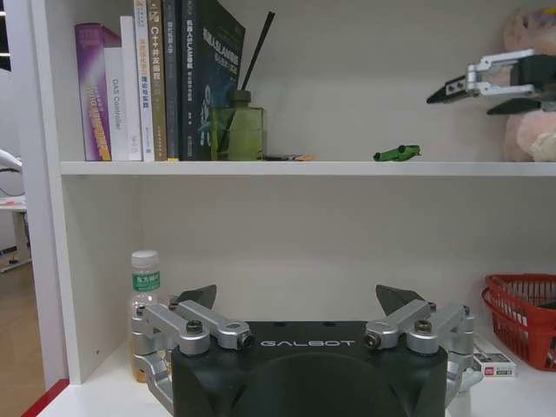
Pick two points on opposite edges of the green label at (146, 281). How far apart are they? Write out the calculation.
Actual size ≈ 3.9 cm
Endpoints: (133, 283), (159, 281)
Apparent size = √((159 - 133)² + (283 - 281)²) = 26 px
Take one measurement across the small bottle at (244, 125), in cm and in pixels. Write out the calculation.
Actual size ≈ 9.1 cm
Endpoints: (211, 125), (265, 125)
Apparent size = 265 - 211 = 54 px
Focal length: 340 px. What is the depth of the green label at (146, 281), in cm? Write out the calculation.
Distance = focal length × actual size / apparent size = 340 × 3.9 / 26 = 51.0 cm
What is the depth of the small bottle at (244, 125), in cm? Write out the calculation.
Distance = focal length × actual size / apparent size = 340 × 9.1 / 54 = 57.3 cm
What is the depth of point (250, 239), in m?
0.735
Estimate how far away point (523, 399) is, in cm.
50.7
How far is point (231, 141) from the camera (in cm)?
58.1
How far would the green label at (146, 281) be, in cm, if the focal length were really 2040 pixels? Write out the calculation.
Distance = focal length × actual size / apparent size = 2040 × 3.9 / 26 = 306.0 cm
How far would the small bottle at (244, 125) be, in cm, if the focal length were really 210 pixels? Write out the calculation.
Distance = focal length × actual size / apparent size = 210 × 9.1 / 54 = 35.4 cm
